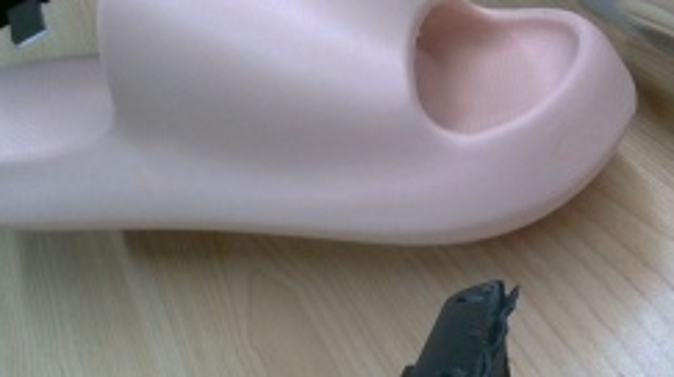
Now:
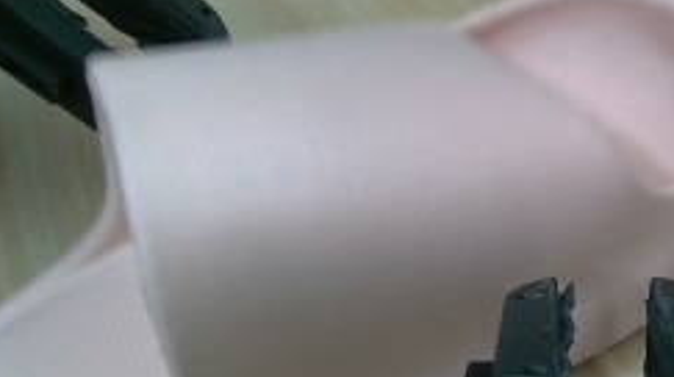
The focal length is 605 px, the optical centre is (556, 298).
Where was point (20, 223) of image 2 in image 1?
hidden
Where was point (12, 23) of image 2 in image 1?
moved
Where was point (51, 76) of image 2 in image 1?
moved
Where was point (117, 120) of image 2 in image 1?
moved
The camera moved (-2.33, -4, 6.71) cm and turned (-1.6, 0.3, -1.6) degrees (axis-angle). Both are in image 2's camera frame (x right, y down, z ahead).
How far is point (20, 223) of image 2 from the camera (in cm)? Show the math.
Same point in image 1: hidden, so can't triangulate
Depth: about 21.4 cm
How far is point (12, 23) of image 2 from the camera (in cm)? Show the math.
Same point in image 1: it moved, so can't triangulate
Depth: about 13.8 cm
